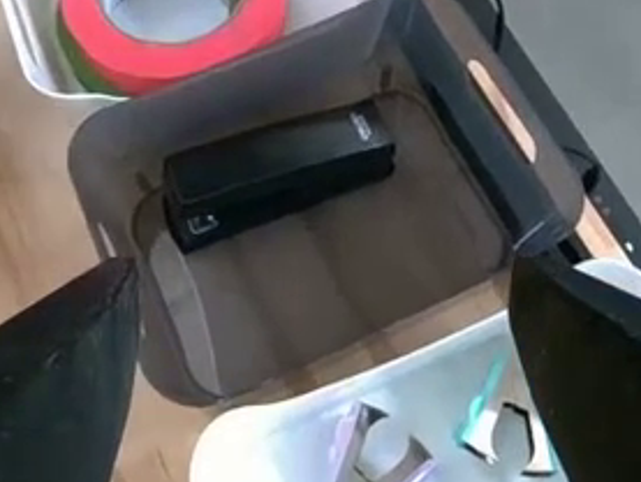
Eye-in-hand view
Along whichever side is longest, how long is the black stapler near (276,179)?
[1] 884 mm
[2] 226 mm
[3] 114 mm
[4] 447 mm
3
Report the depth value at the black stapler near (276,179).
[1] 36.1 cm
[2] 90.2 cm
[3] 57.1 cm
1
